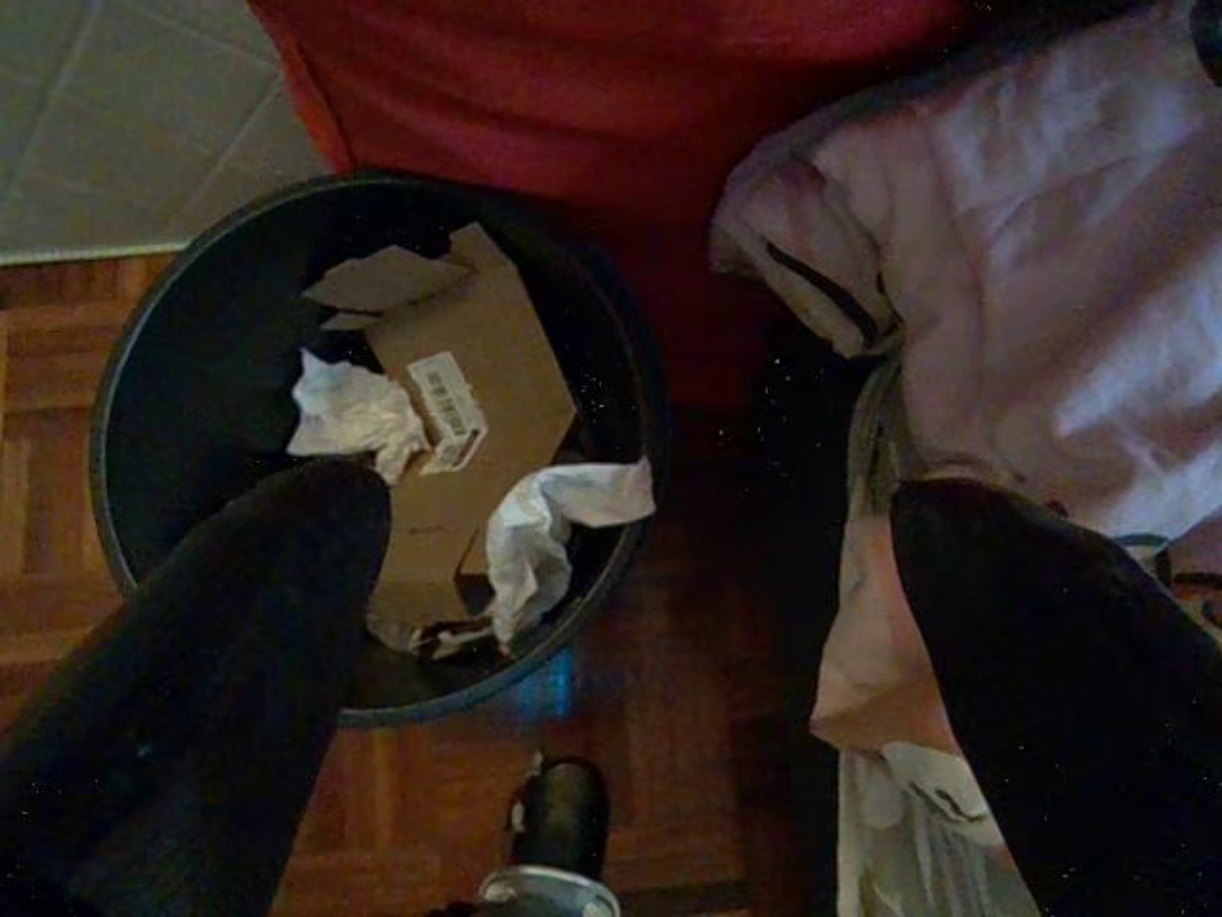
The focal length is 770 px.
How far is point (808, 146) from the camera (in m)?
0.33
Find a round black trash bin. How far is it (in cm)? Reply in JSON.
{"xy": [197, 415], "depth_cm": 42.5}
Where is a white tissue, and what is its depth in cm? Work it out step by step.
Pixel: (354, 409)
Edge pixels: (295, 400), (426, 441)
Size in pixels = √((426 - 295)² + (441 - 400)²) = 137 px
Real size ≈ 8.8 cm
Depth = focal length · real size / size in pixels = 770 · 8.8 / 137 = 49.5 cm
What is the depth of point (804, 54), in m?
0.27
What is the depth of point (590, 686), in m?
0.61
